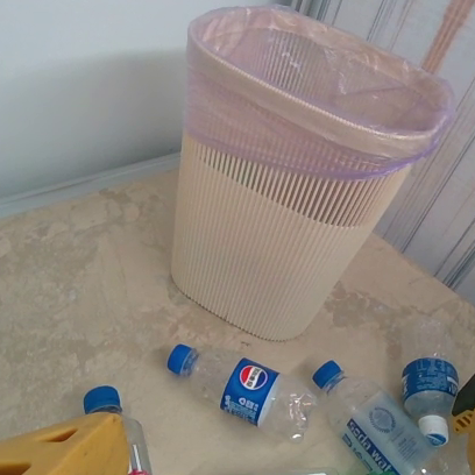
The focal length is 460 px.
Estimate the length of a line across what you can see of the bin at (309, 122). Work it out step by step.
Actual span ≈ 37.0 cm
Edge pixels: (203, 306), (340, 31)
Apparent span = √((340 − 203)² + (306 − 31)²) = 307 px
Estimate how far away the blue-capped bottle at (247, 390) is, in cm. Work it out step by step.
Actual span ≈ 15.3 cm
Edge pixels: (170, 356), (308, 417)
Apparent span = √((308 − 170)² + (417 − 356)²) = 151 px
Distance from the camera = focal length × actual span ÷ apparent span = 460 × 15.3 ÷ 151 = 46.6 cm
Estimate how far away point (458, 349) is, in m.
0.653
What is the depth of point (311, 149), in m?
0.373
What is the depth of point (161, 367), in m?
0.488
